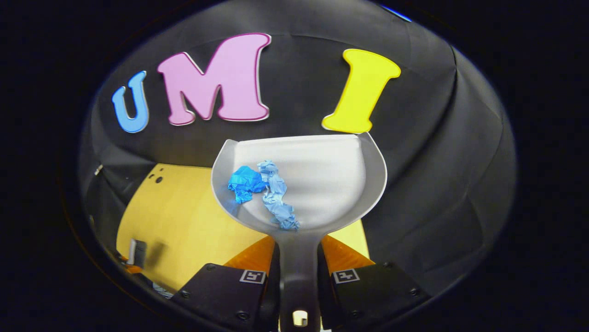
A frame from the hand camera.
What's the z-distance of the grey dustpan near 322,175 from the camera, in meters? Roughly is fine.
around 0.17 m
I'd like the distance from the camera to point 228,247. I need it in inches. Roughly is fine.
around 13 in
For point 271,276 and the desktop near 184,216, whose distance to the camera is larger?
the desktop near 184,216
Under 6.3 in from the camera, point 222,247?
nope
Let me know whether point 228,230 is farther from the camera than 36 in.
nope
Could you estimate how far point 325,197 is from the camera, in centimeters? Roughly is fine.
around 16 cm
